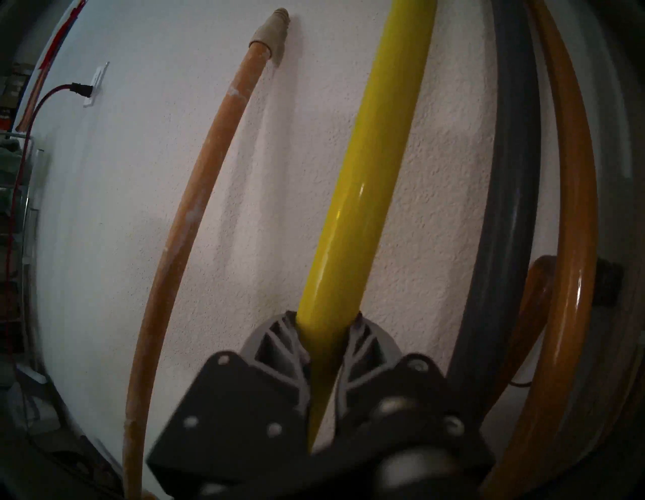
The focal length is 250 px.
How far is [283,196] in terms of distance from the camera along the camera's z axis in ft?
0.856

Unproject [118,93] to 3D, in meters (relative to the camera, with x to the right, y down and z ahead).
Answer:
(-0.397, -0.299, 0.397)

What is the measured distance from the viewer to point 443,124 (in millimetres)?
206

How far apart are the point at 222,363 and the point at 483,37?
32.7cm

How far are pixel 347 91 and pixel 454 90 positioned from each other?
0.102m

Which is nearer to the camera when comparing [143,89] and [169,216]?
[169,216]

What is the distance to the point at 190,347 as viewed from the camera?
0.309 m

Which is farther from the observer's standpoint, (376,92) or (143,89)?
(143,89)

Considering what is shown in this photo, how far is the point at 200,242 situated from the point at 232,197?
2.90 inches

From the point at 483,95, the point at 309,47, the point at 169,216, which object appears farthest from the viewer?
the point at 169,216

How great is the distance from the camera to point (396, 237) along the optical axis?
22.0 centimetres

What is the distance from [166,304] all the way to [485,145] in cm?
31.7

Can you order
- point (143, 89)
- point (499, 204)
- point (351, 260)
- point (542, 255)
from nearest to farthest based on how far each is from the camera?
point (351, 260) < point (499, 204) < point (542, 255) < point (143, 89)

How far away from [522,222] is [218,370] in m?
0.164

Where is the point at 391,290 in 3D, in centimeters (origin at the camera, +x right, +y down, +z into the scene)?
(6.6, 4.1, 22.1)

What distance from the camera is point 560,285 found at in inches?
4.02

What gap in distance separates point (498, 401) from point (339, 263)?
22.2cm

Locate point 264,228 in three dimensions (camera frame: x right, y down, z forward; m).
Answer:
(-0.060, -0.019, 0.269)

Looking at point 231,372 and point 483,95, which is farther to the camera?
point 483,95

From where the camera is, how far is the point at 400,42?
10.0cm

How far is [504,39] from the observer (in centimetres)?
13.8

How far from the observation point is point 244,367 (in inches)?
2.86

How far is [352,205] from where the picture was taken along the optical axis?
3.86 inches
